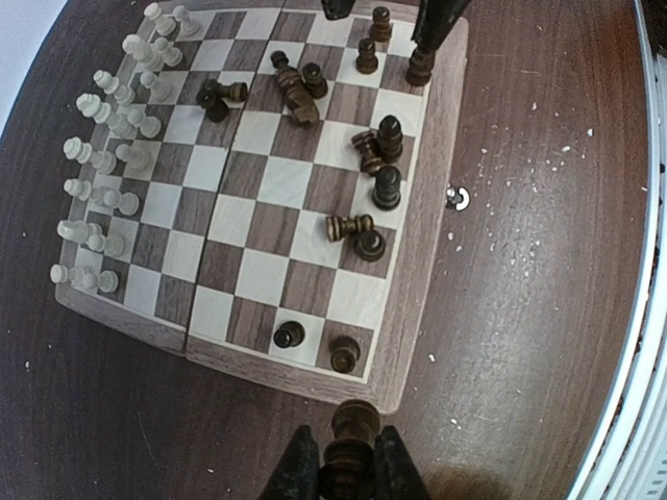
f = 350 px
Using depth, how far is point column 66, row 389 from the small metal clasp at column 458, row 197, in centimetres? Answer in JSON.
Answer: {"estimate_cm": 38.4}
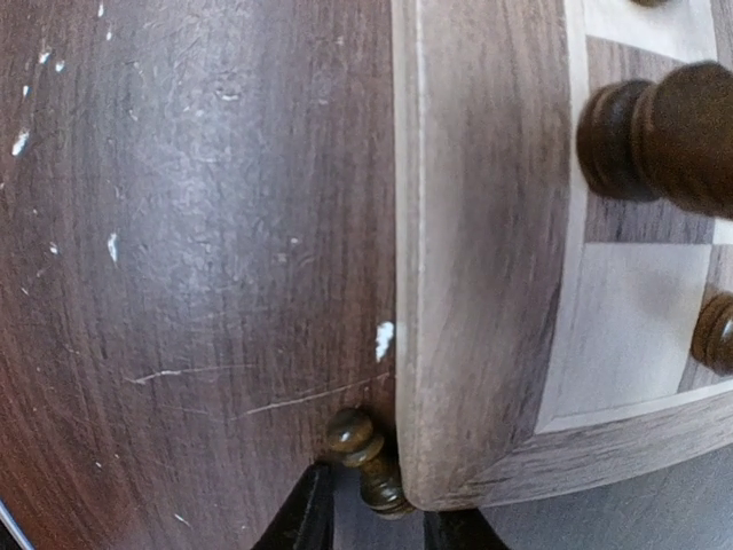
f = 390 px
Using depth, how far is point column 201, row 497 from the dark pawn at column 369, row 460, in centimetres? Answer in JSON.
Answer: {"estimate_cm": 5.8}
